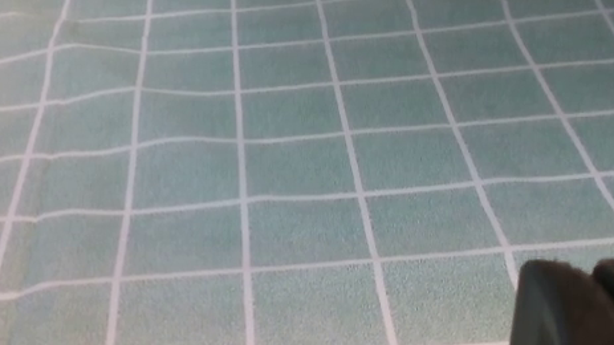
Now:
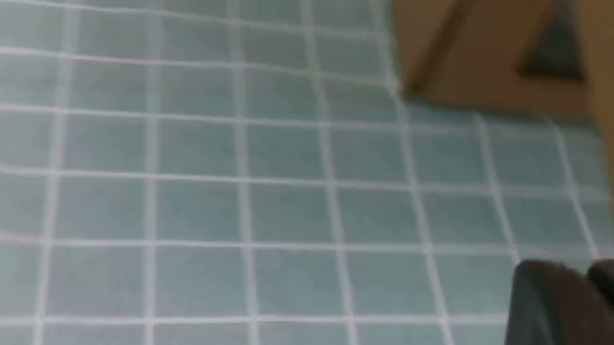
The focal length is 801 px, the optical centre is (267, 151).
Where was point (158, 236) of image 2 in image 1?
[352, 128]
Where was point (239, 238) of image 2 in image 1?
[443, 120]
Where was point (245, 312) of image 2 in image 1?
[468, 178]
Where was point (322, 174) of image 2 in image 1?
[523, 60]
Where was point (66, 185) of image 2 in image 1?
[252, 99]
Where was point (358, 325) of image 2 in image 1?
[606, 179]
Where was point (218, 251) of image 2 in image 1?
[421, 132]
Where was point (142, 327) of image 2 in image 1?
[353, 199]
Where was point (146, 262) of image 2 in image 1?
[347, 148]
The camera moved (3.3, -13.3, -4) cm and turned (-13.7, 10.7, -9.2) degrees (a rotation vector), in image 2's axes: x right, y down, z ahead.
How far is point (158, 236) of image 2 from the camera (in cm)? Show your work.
Match in image 1: (352, 128)
Lens distortion: small
With the camera's turn undone = (352, 128) rotated by (13.7, -10.7, 9.2) degrees = (221, -66)
Disparity in y = -66 - 236 = -302 px
Pixels from centre = -66 - 151 = -217 px
Depth = (focal length * move down - pixels from centre * move ahead) / disparity = (801 * (-13.3) - (-217) * (-4)) / (-302) = (-10653.3 - 868) / (-302) = -11521.3 / (-302) = 38.1 cm
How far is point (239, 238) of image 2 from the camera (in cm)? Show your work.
Match in image 1: (443, 120)
Lens distortion: small
With the camera's turn undone = (443, 120) rotated by (13.7, -10.7, 9.2) degrees = (312, -57)
Disparity in y = -57 - 238 = -295 px
Pixels from centre = -57 - 151 = -208 px
Depth = (focal length * move down - pixels from centre * move ahead) / disparity = (801 * (-13.3) - (-208) * (-4)) / (-295) = (-10653.3 - 832) / (-295) = -11485.3 / (-295) = 38.9 cm
